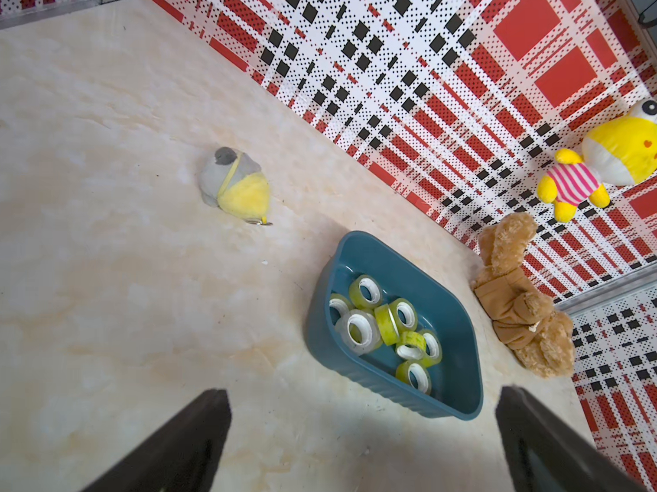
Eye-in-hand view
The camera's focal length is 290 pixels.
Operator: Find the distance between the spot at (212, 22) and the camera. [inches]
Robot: 20.3
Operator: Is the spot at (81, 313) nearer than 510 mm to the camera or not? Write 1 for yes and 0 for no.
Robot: 1
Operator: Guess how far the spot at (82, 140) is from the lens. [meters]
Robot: 0.314
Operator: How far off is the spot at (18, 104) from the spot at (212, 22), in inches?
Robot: 13.1
